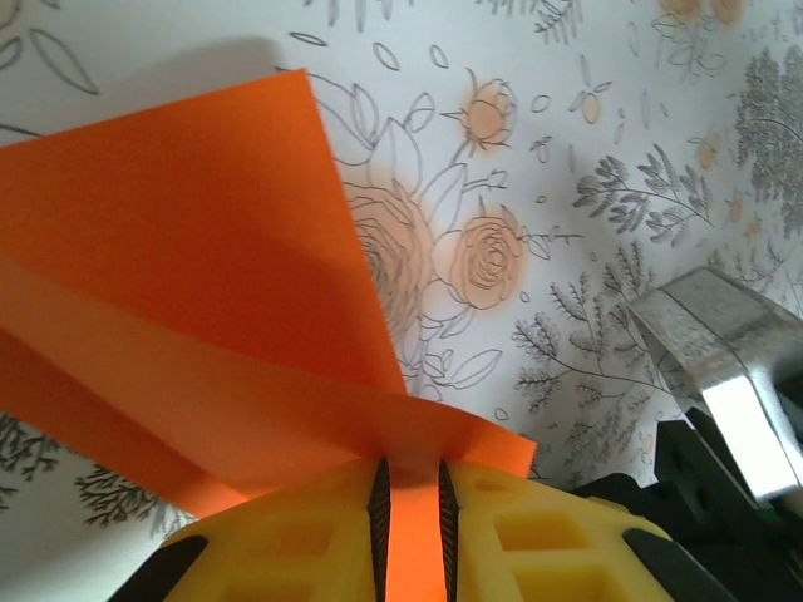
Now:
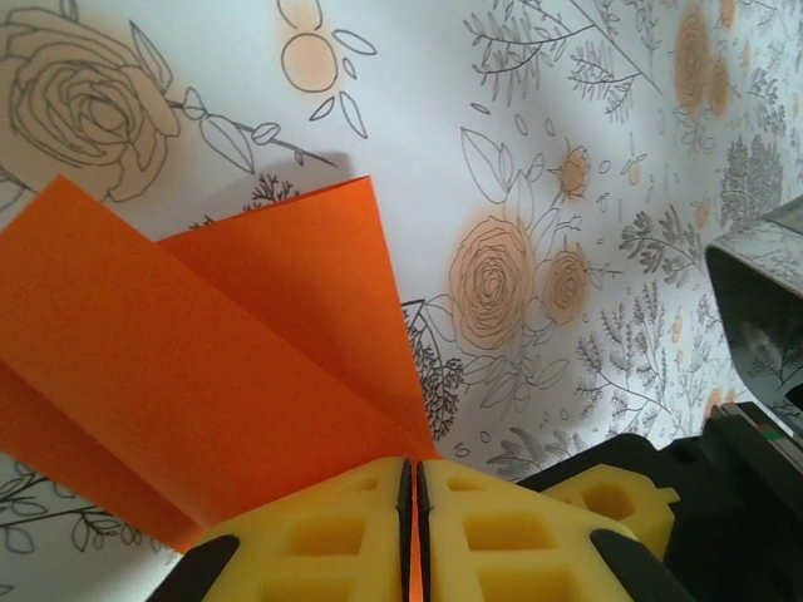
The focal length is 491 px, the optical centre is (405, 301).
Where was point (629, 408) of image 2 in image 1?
[604, 395]
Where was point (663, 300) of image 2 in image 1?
[650, 263]
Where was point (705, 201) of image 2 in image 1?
[712, 136]
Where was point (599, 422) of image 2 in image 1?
[558, 416]
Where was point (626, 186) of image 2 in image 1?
[580, 126]
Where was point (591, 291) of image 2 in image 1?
[532, 263]
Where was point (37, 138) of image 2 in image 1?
out of view
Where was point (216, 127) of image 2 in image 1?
out of view
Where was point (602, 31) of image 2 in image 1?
out of view
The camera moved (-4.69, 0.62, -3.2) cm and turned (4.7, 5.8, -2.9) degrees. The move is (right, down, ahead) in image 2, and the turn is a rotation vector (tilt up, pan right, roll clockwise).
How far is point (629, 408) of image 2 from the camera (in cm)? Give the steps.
Same point in image 1: (604, 395)
Lens distortion: small
Without the rotation = (604, 395) rotated by (-4.7, -5.8, 2.9) degrees = (546, 442)
Disparity in x = 546 - 629 = -83 px
Pixels from centre = 546 - 405 = 141 px
Depth = (focal length · move right - pixels from centre · move ahead) / disparity = (491 · (-4.69) - 141 · (-3.2)) / (-83) = (-2302.79 - (-451.2)) / (-83) = -1851.59 / (-83) = 22.3 cm
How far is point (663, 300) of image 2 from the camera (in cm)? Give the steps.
Same point in image 1: (650, 263)
Lens distortion: small
Without the rotation = (650, 263) rotated by (-4.7, -5.8, 2.9) degrees = (591, 315)
Disparity in x = 591 - 663 = -72 px
Pixels from centre = 591 - 405 = 186 px
Depth = (focal length · move right - pixels from centre · move ahead) / disparity = (491 · (-4.69) - 186 · (-3.2)) / (-72) = (-2302.79 - (-595.2)) / (-72) = -1707.59 / (-72) = 23.7 cm
